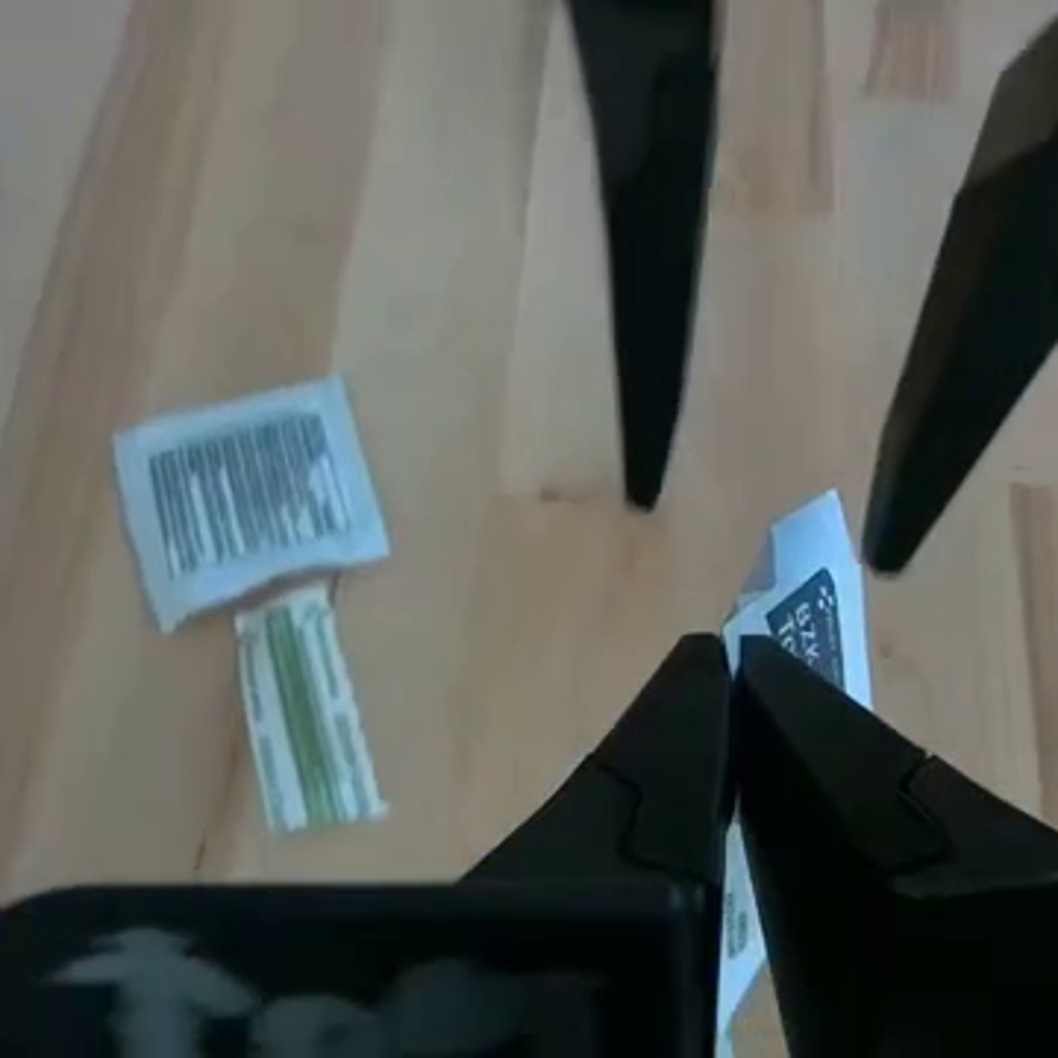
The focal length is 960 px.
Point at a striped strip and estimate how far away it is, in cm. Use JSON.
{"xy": [310, 706], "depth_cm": 21.1}
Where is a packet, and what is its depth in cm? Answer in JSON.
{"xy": [809, 565], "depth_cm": 12.8}
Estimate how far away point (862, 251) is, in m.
0.271
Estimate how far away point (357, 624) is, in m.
0.220
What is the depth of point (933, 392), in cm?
11.0
